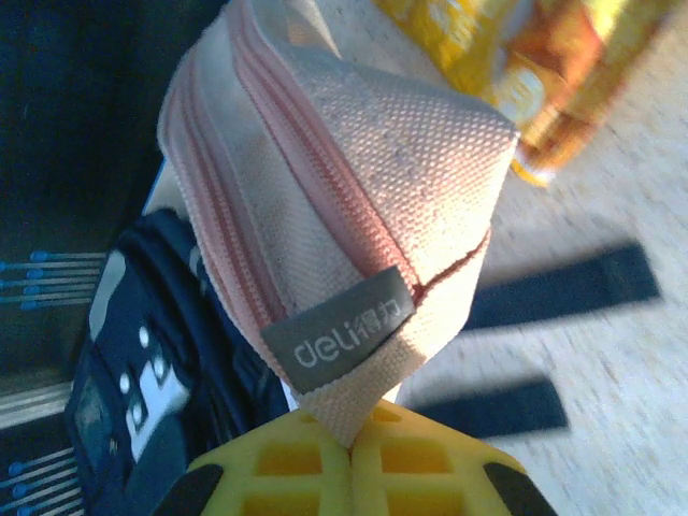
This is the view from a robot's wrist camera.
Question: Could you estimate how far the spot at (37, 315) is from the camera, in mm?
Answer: approx. 598 mm

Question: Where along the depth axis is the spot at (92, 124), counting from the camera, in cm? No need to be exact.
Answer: approx. 40 cm

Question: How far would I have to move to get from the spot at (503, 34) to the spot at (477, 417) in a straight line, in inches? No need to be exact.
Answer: approx. 7 in

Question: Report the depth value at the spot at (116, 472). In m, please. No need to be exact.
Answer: approx. 0.38 m

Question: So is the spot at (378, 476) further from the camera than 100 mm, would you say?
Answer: no

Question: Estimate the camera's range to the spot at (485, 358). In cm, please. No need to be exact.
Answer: approx. 21 cm

